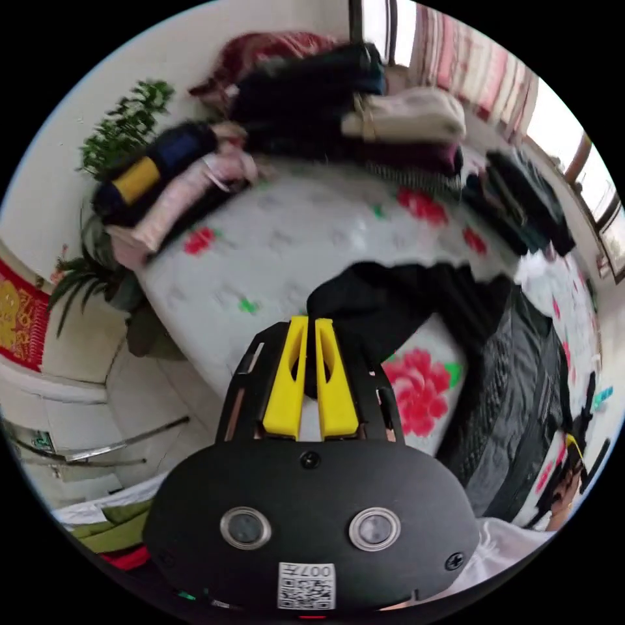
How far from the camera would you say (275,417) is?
0.062m

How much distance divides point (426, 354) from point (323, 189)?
35.9cm

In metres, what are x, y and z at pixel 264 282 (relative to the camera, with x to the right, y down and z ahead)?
(-0.074, -0.053, 0.263)

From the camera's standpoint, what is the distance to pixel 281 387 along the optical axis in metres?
0.074

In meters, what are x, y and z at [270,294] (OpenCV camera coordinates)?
(-0.063, -0.033, 0.257)

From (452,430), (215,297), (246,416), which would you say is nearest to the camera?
(246,416)

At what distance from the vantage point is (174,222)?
0.889ft

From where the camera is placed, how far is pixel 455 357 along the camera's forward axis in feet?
0.722

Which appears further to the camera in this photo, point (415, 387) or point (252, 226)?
point (252, 226)

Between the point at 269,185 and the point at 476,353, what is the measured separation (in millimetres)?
501

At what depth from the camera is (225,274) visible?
0.270 meters

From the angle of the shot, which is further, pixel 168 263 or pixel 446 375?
pixel 168 263

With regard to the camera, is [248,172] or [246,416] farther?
[248,172]

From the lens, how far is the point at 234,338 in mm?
239

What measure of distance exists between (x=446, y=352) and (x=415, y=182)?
39.2 centimetres

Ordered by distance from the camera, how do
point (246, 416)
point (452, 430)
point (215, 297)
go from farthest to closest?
point (215, 297) > point (452, 430) > point (246, 416)

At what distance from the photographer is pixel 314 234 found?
11.35 inches

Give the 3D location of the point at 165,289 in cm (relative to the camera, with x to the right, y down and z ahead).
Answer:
(-27.6, -5.2, 26.9)

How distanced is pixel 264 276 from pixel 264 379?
217 mm

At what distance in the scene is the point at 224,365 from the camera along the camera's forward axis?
0.228 metres

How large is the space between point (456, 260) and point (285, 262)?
1.019ft

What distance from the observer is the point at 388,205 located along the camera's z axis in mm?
310

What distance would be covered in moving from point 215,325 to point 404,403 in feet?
0.934
